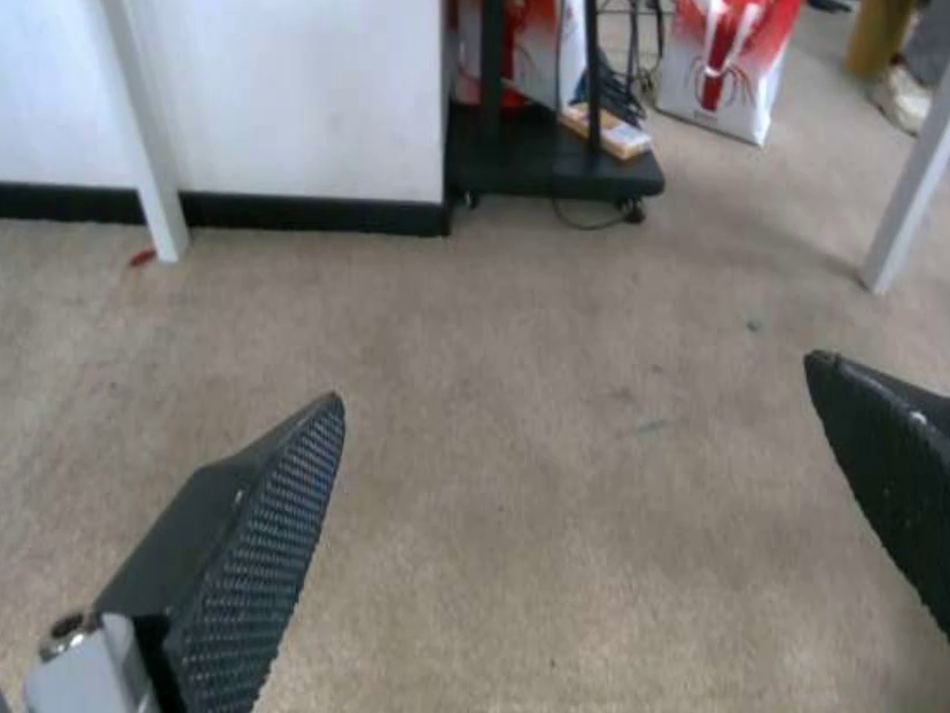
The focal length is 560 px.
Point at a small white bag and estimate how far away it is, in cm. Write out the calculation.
Position in the image: (730, 43)
Opposite edges: (668, 28), (783, 60)
Apparent size = √((783 - 668)² + (60 - 28)²) = 119 px
Real size ≈ 28.0 cm
Depth = focal length × real size / apparent size = 560 × 28.0 / 119 = 131.8 cm
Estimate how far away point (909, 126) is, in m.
1.595
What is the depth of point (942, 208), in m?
1.285
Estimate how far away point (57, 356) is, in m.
0.710
